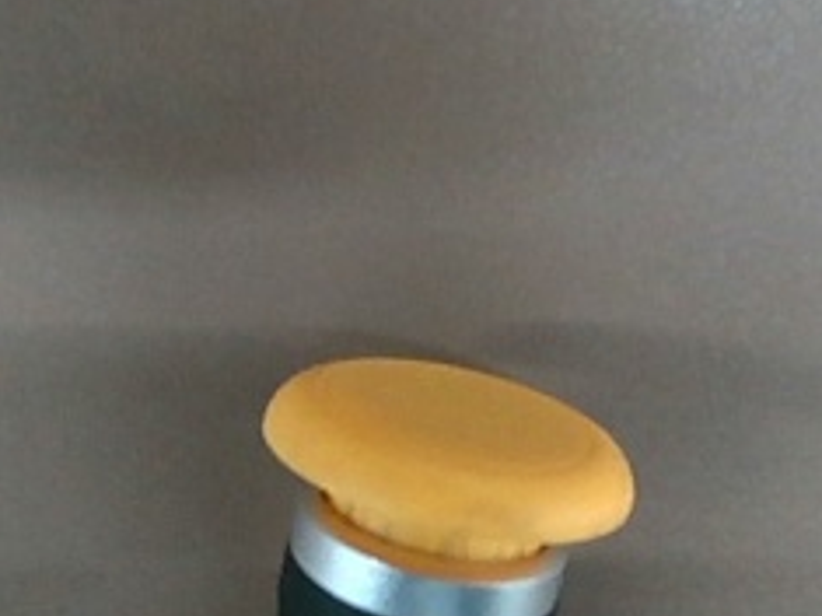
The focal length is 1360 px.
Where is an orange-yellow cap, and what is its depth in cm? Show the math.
Location: (463, 467)
Edges: (266, 416), (629, 507)
Apparent size = sqrt((629 - 266)**2 + (507 - 416)**2) = 374 px
Real size ~ 4.0 cm
Depth = focal length * real size / apparent size = 1360 * 4.0 / 374 = 14.5 cm
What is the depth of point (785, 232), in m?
0.172
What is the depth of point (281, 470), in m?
0.178
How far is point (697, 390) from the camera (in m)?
0.176
